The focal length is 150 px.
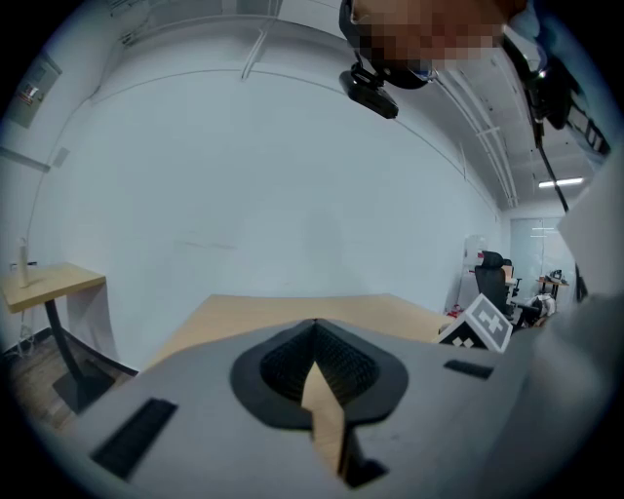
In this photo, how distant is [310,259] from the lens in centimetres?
67.6

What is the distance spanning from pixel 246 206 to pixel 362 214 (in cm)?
55.8

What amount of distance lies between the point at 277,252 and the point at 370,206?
0.534 m

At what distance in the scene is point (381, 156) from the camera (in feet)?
2.435

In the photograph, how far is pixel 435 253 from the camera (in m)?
0.963

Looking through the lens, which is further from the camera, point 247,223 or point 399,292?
point 399,292

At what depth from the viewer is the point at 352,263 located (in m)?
0.741

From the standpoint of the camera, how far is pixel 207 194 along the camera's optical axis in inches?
20.37

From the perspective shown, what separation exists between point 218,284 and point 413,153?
1.429 meters

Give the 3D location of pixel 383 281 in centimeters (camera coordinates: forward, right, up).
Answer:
(81.6, 42.0, -19.2)

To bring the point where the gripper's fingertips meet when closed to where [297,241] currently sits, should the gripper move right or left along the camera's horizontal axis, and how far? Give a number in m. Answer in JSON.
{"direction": "left", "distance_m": 0.074}

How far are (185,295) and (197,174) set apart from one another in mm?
531

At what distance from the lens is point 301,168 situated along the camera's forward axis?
62.2cm

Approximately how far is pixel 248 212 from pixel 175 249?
1.173 feet

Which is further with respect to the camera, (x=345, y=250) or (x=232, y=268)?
(x=345, y=250)

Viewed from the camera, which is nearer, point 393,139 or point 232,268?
point 232,268

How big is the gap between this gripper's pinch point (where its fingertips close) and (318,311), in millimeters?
477

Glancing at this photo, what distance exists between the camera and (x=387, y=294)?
785mm

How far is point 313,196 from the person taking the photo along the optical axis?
2.138 feet

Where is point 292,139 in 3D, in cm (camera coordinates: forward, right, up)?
(59.3, -9.7, 51.1)

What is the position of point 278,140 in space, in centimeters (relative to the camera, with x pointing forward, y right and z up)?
(57.6, -15.7, 49.5)

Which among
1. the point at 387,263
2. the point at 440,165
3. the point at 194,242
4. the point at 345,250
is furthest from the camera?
the point at 440,165

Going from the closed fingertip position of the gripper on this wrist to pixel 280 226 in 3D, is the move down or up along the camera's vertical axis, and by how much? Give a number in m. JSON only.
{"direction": "up", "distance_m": 0.150}

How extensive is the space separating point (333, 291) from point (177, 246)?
2.465ft

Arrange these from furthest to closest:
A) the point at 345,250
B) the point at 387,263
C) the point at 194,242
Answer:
the point at 387,263 > the point at 345,250 > the point at 194,242

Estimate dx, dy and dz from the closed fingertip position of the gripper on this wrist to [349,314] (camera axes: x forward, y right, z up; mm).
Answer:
(427, 135, -201)

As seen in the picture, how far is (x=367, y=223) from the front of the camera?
74.7 centimetres
